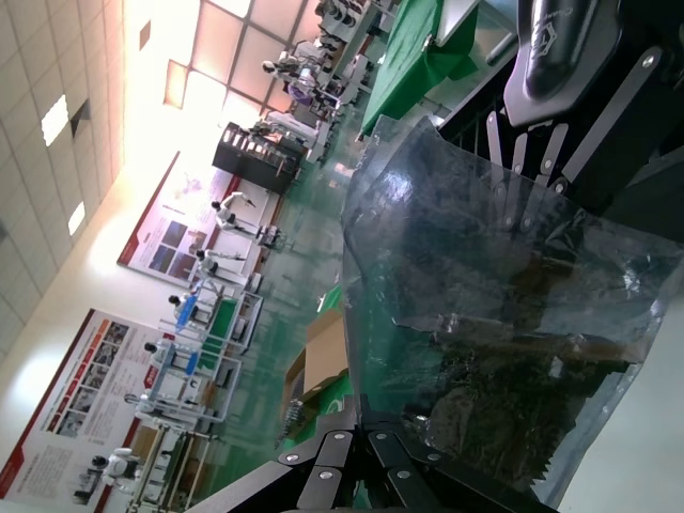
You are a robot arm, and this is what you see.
real distance pixel <230, 311> to the dark board seen at <502, 374>: 645 cm
shallower of the dark board seen at <502, 374> and pixel <230, 311>: The dark board seen at <502, 374>
camera range to pixel <497, 231>: 20 cm
camera-nearest of pixel <262, 290> and pixel <418, 305>: Pixel <418, 305>
camera-to-pixel <134, 236> distance: 745 cm
pixel <269, 107> or pixel <57, 385> in front: Pixel <57, 385>
